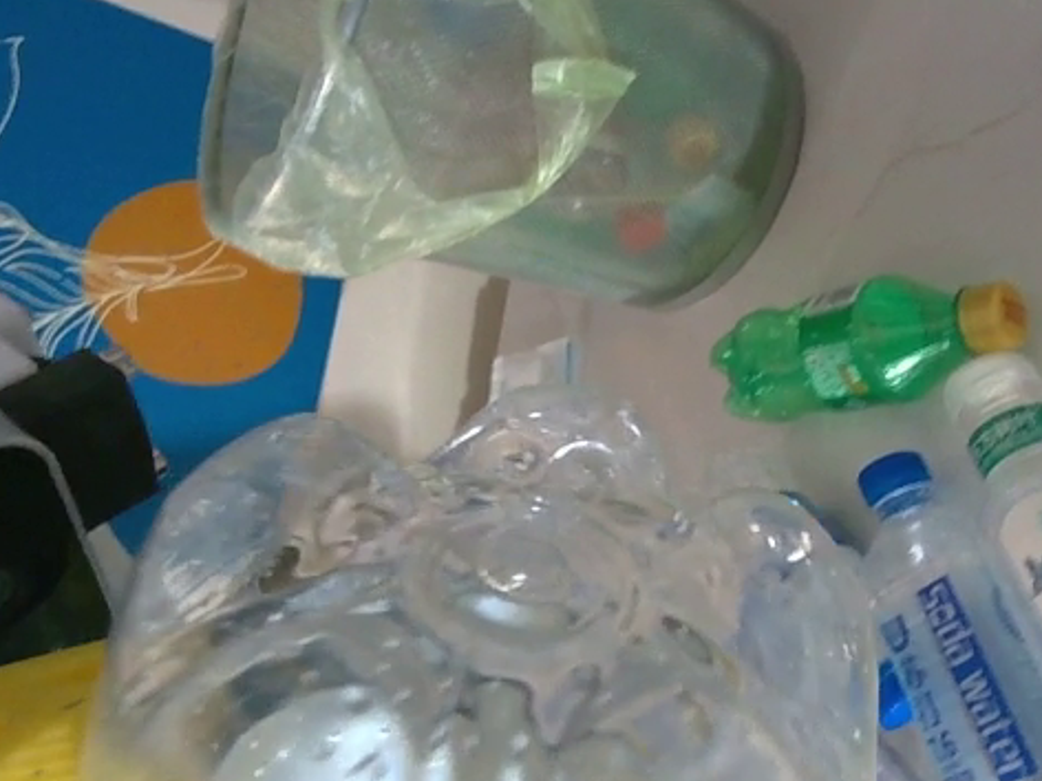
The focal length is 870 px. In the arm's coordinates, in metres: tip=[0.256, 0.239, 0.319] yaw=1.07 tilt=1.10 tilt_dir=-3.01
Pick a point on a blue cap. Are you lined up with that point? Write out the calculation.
Blue cap: at (895, 484)
Going straight down, the gripper lands: right of the picture
Offset right in the picture ~ -0.145 m
Offset up in the picture ~ 0.079 m
Picture right, in the arm's axes = (cos(yaw), sin(yaw)) = (cos(1.07), sin(1.07)) = (0.480, 0.877)
Picture up, in the arm's axes = (-sin(yaw), cos(yaw)) = (-0.877, 0.480)
Move = offset right * picture right + offset up * picture up = -0.145 * (0.480, 0.877) + 0.079 * (-0.877, 0.480) = (-0.139, -0.089) m
Target = tip + move = (0.256, 0.239) + (-0.139, -0.089) = (0.117, 0.150) m
Distance to move = sqrt((-0.139)**2 + (-0.089)**2) = 0.165 m
Lined up (within 0.02 m)? 0.165 >= 0.02, so no
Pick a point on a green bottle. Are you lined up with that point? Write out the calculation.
Green bottle: at (879, 340)
Going straight down, the gripper lands: right of the picture
Offset right in the picture ~ -0.135 m
Offset up in the picture ~ 0.140 m
Picture right, in the arm's axes = (cos(yaw), sin(yaw)) = (cos(1.07), sin(1.07)) = (0.480, 0.877)
Picture up, in the arm's axes = (-sin(yaw), cos(yaw)) = (-0.877, 0.480)
Move = offset right * picture right + offset up * picture up = -0.135 * (0.480, 0.877) + 0.140 * (-0.877, 0.480) = (-0.188, -0.051) m
Target = tip + move = (0.256, 0.239) + (-0.188, -0.051) = (0.068, 0.188) m
Distance to move = sqrt((-0.188)**2 + (-0.051)**2) = 0.195 m
Lined up (within 0.02 m)? 0.195 >= 0.02, so no
